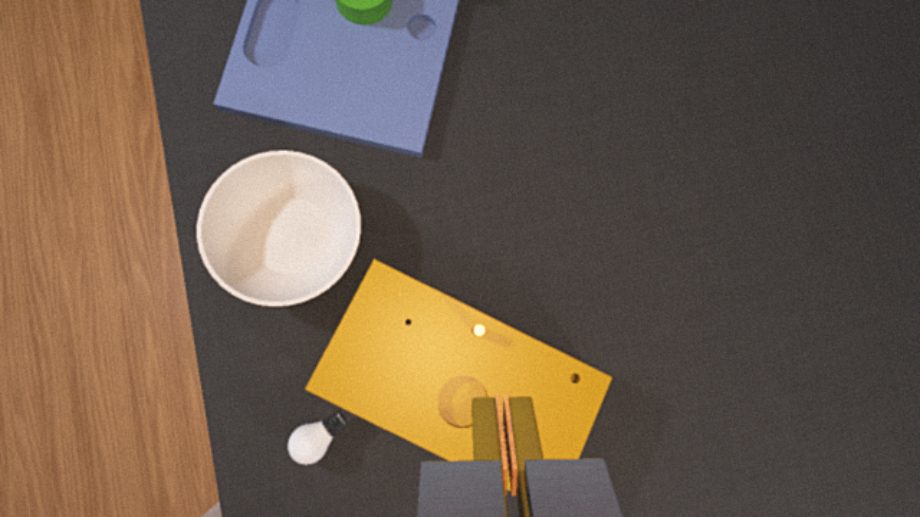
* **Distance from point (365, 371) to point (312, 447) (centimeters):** 6.8 centimetres
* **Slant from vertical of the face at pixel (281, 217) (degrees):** 90 deg
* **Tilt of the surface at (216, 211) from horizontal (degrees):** 64 deg
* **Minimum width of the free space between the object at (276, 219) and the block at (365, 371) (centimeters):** 1.5 centimetres
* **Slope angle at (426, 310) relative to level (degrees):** 0 deg
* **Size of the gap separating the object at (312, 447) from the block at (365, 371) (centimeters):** 0.8 centimetres
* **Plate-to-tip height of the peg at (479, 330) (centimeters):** 1.6 centimetres
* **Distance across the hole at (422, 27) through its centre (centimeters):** 2.5 centimetres
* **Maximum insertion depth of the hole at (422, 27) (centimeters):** 0.7 centimetres
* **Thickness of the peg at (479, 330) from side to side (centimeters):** 0.7 centimetres
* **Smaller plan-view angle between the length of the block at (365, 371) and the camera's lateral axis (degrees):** 26 deg
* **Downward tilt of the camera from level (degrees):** 80 deg
